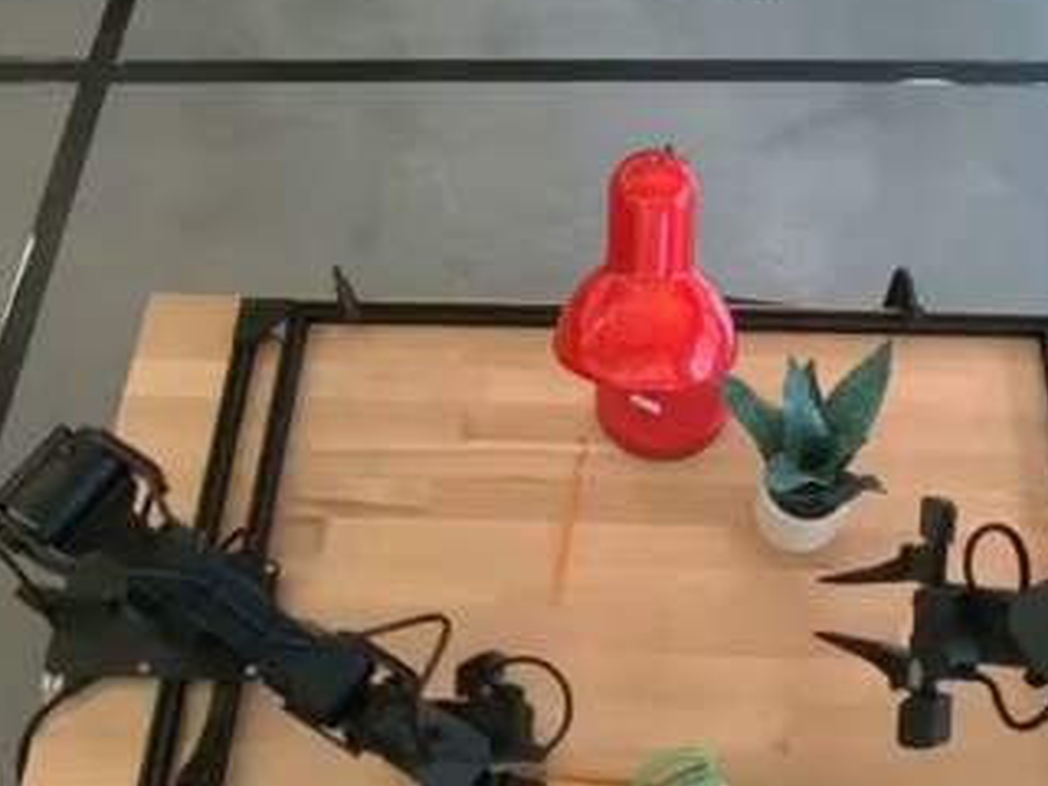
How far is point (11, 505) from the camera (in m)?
0.664
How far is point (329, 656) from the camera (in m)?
0.810
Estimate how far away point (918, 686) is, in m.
0.779
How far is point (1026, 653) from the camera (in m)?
0.742
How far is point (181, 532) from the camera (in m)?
0.698
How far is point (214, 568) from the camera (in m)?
0.710
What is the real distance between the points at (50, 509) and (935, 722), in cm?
61.5
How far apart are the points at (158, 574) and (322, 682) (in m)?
0.169
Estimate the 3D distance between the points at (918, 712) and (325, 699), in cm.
45.1
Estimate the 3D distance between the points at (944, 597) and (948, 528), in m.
0.072
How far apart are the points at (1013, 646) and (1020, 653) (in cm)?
0.7
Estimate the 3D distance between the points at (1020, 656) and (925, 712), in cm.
7.7
